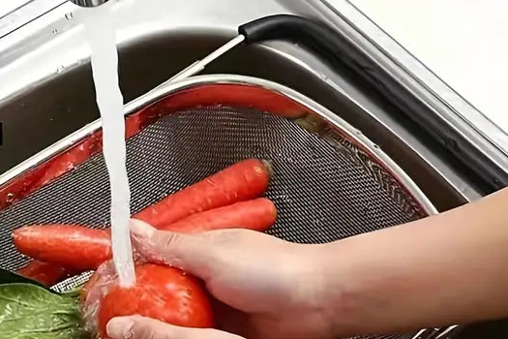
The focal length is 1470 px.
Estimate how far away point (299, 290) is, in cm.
90.2
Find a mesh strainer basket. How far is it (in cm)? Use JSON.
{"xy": [157, 168], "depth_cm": 105.3}
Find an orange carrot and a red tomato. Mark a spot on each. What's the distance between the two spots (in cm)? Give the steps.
Orange carrot: pixel (98, 242), depth: about 98.2 cm
Red tomato: pixel (154, 304), depth: about 89.8 cm
Offset across the image: about 5.4 cm
Depth offset = 98.2 - 89.8 = 8.4 cm
Straight-line distance = sqrt(offset across the image^2 + depth offset^2) = sqrt(5.4^2 + 8.4^2) = 10.0 cm
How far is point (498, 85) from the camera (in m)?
1.022
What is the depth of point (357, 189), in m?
1.007
